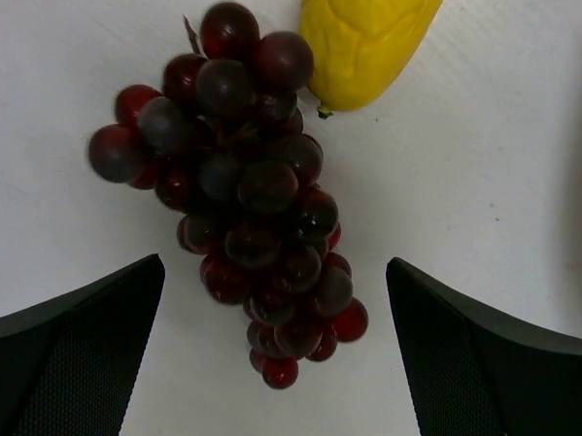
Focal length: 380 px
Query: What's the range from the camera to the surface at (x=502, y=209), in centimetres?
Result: It's roughly 18.8 centimetres from the lens.
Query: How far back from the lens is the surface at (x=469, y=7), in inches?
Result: The camera is 5.8 inches from the surface at (x=469, y=7).
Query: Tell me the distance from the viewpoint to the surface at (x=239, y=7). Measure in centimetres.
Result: I'd say 11.6 centimetres.
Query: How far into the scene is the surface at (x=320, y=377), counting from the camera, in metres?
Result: I'd say 0.245 metres.
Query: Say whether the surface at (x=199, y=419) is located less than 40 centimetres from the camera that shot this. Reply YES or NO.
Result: YES
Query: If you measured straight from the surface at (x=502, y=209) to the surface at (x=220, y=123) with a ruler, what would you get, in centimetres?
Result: 14.6 centimetres or so.
